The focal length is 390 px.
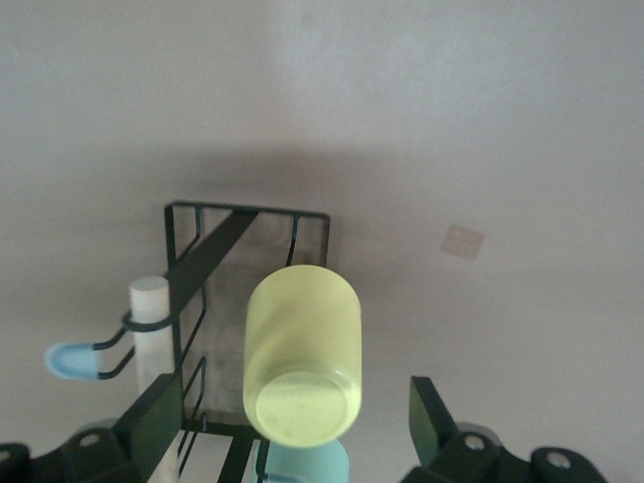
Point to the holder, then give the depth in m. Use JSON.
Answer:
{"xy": [248, 213], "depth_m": 0.301}

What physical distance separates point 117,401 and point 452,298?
33.9cm

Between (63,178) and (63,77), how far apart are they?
0.077m

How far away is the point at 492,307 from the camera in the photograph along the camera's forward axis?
1.078ft

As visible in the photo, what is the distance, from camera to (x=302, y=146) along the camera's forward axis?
11.61 inches

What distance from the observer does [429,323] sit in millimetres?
337

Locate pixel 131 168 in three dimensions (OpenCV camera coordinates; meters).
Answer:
(-0.153, -0.059, 0.308)

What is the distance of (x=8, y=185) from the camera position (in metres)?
0.318

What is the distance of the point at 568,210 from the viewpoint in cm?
29.9

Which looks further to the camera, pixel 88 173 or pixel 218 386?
pixel 218 386

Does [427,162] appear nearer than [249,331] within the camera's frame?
No

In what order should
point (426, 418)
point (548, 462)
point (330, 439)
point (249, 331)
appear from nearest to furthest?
point (548, 462), point (426, 418), point (330, 439), point (249, 331)

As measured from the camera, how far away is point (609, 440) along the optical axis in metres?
0.366

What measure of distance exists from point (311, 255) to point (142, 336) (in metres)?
0.178

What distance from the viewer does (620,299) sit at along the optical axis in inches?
12.59

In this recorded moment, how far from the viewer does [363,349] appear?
0.349m

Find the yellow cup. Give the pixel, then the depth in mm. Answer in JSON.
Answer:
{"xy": [302, 347], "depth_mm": 199}

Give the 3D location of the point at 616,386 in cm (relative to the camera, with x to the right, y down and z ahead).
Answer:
(26.2, 12.9, 34.6)

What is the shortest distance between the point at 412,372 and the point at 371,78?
0.252 m
